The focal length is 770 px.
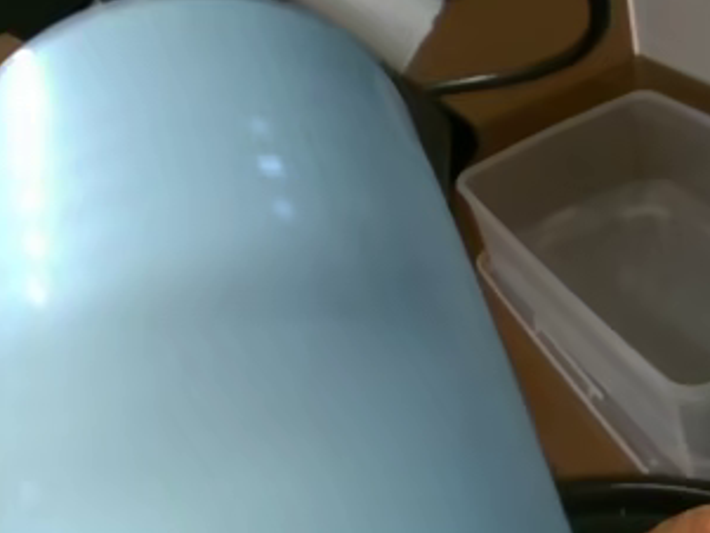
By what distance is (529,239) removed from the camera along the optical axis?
73.1 cm

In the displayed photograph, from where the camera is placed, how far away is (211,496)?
0.063m

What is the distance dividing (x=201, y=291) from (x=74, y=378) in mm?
14

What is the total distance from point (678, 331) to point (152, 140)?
1.882ft

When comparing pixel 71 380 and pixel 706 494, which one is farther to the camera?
pixel 706 494

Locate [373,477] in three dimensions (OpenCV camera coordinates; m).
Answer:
(0.002, 0.018, 0.065)

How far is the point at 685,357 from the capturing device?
565 millimetres

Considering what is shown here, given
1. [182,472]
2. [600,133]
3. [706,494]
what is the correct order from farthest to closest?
1. [600,133]
2. [706,494]
3. [182,472]

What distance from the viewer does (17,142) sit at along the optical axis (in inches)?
3.42

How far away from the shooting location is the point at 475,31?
0.911 metres

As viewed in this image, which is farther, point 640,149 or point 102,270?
point 640,149

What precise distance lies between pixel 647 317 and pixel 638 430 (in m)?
0.127

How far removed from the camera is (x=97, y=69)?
8.8cm

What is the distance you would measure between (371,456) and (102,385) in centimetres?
2.5

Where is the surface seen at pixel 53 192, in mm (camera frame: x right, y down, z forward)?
(-33, -8, 81)

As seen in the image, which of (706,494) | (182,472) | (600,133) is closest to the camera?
(182,472)

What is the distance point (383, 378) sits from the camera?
72mm

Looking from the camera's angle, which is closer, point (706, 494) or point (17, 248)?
point (17, 248)

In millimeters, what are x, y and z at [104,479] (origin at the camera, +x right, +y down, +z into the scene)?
(-22, 19, 64)

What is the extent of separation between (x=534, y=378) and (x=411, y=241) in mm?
535

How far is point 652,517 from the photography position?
0.466 metres

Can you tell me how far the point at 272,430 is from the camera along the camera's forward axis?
0.066 meters
